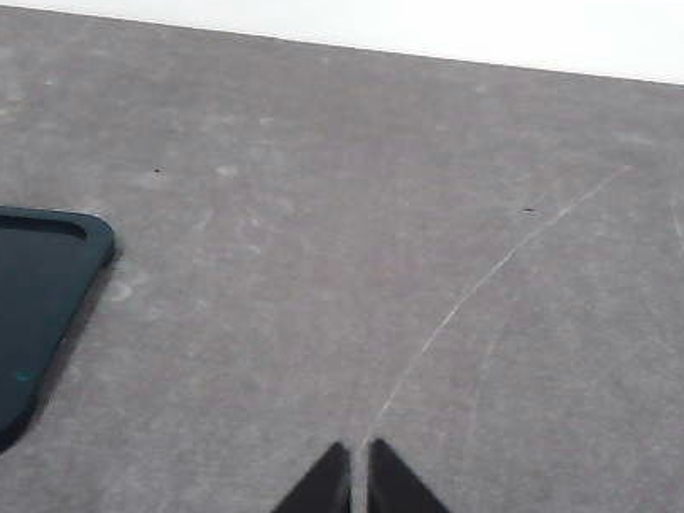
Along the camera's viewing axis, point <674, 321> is 37.6 cm out.
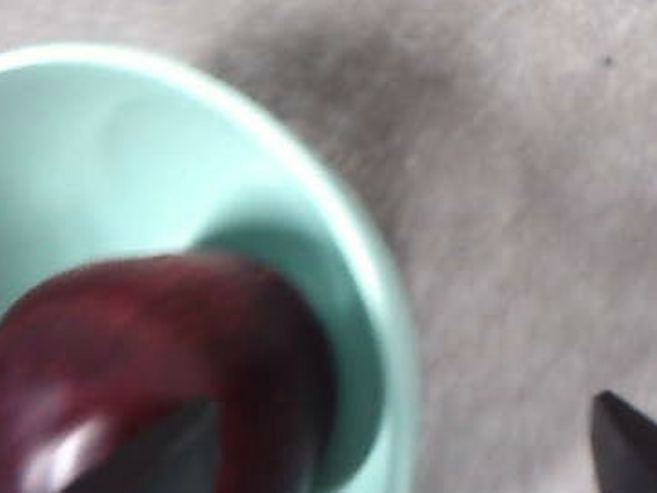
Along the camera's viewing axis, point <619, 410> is 11.1 cm out.
